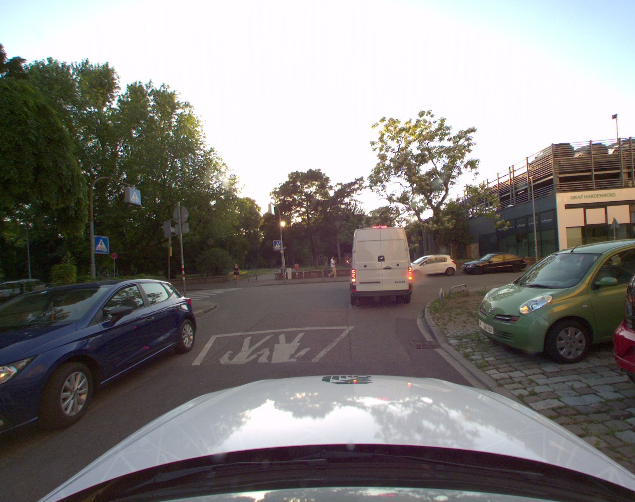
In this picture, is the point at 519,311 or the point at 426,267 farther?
the point at 426,267

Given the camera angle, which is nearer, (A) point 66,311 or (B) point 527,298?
(B) point 527,298

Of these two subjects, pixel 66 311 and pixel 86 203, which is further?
pixel 86 203

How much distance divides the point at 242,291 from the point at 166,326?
14.3 m

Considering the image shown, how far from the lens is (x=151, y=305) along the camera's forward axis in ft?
16.2

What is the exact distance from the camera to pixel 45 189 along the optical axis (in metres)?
7.22

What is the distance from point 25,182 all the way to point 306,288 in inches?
485

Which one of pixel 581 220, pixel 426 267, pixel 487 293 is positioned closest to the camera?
pixel 487 293

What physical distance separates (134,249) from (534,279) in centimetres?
3759

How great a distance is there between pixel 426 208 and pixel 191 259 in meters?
22.4

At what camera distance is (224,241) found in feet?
124

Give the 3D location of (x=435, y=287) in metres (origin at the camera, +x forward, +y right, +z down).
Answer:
(14.33, 5.85, 1.76)

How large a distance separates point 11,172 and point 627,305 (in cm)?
1018

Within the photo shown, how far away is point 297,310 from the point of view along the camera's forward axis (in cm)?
943

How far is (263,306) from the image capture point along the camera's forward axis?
37.1 feet

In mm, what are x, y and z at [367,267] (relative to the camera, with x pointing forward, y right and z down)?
(9399, 1605, 523)

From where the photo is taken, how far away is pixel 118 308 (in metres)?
4.03

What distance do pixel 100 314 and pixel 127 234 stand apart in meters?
29.2

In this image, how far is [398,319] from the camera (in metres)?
7.55

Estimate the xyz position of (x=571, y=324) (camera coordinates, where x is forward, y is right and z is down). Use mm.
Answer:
(3782, 3453, 976)

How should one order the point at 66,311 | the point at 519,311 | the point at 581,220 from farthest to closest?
the point at 581,220 → the point at 66,311 → the point at 519,311

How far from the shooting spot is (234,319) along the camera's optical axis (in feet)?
29.4

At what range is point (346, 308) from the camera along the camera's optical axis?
9459 mm
